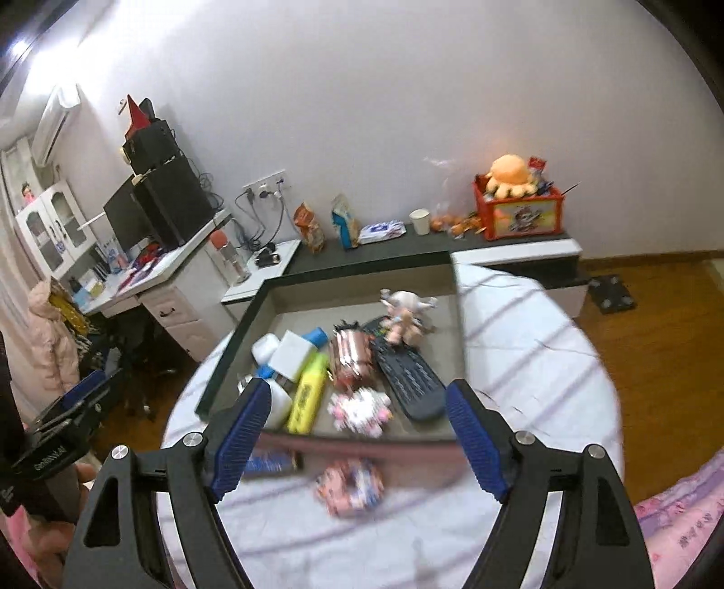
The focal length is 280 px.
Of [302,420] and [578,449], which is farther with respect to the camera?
[302,420]

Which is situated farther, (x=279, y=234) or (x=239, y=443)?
(x=279, y=234)

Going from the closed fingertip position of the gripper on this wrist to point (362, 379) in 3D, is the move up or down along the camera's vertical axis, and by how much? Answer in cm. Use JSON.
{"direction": "down", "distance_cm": 3.0}

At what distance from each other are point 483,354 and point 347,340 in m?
0.14

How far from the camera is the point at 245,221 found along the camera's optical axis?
1.28 m

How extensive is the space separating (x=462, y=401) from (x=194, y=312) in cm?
114.6

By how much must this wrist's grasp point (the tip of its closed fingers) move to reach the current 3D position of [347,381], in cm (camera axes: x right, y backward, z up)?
(-1.0, -13.6, -3.2)

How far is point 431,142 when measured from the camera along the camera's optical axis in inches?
35.90

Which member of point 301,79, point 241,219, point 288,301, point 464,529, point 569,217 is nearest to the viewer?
point 464,529

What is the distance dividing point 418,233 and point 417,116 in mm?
479

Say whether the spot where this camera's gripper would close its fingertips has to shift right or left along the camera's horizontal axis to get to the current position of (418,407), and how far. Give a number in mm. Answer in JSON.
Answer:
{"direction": "right", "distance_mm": 54}

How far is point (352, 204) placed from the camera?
1.16m

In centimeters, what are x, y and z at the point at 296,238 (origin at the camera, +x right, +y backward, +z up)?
(-29.8, -132.1, 35.5)

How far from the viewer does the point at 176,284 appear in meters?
0.92

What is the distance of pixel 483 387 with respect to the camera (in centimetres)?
24.6

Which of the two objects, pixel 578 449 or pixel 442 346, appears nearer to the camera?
pixel 578 449

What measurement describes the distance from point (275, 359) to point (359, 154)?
0.97 meters

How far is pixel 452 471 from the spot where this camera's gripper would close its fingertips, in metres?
0.15

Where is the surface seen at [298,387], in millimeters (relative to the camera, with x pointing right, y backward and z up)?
(-68, -312, -89)

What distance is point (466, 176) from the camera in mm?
980

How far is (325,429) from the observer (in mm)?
267

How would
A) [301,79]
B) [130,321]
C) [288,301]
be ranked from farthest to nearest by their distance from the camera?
[130,321], [301,79], [288,301]

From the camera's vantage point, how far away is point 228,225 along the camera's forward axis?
4.088 feet

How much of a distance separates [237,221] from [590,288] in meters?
1.84

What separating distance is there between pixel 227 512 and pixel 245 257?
1265 mm

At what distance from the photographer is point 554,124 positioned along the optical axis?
0.72 m

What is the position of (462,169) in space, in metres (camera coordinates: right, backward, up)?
(0.425, -0.963, 0.569)
